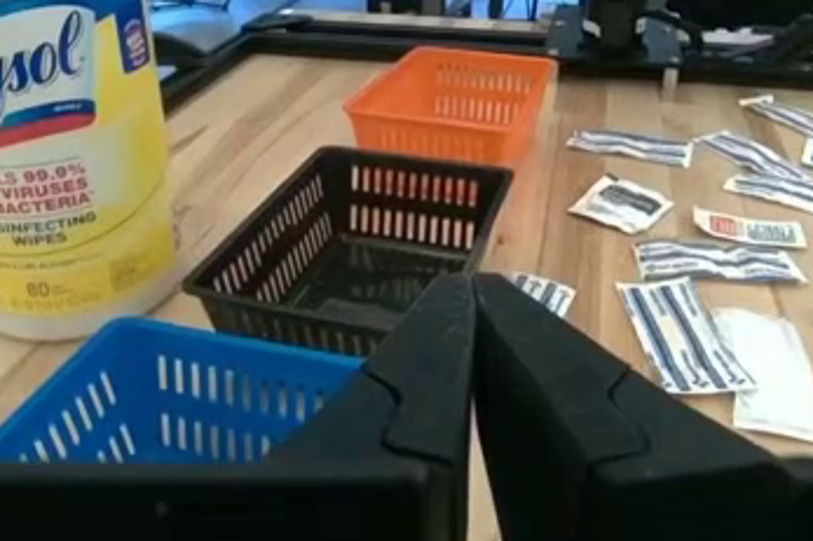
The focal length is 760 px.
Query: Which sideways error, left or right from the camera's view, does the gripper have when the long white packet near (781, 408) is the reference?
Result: left
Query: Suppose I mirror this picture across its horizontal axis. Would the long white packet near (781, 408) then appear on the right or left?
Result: right
